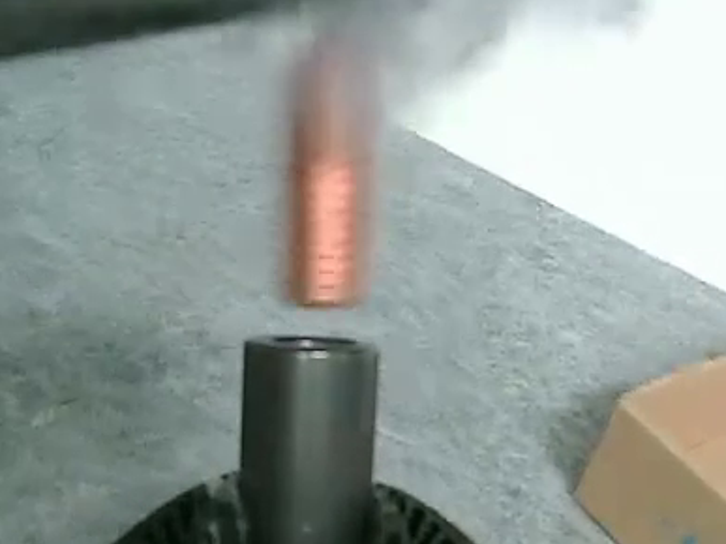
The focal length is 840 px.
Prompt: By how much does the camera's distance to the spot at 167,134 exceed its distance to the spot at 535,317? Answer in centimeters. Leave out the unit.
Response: 9.6

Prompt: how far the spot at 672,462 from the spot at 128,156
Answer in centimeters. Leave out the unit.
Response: 33.2

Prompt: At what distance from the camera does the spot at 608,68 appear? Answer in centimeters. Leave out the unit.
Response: 47.5

